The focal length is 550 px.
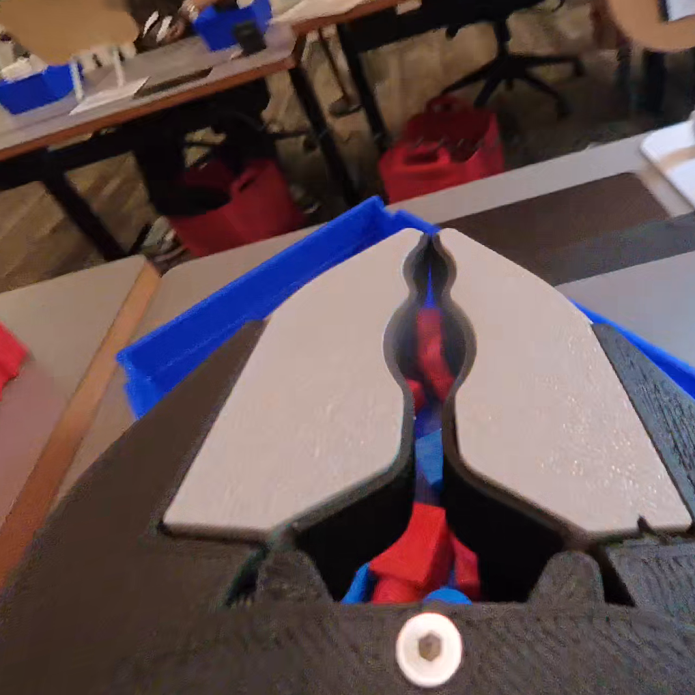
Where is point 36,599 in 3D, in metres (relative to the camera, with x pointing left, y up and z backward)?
(0.031, -0.025, -0.067)

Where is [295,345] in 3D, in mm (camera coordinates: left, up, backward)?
(7, 1, -94)

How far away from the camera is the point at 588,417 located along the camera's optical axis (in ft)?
0.248

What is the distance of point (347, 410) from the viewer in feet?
0.269

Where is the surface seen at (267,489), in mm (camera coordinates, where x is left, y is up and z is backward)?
(9, -17, -74)

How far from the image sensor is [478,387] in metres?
0.082

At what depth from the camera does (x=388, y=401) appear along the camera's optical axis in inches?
3.25

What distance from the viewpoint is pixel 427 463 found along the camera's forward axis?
13.39 inches

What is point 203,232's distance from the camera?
206.3 centimetres

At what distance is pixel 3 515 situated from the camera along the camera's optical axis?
0.444m

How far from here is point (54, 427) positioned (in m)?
0.494

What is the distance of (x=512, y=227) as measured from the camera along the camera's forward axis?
0.491 meters
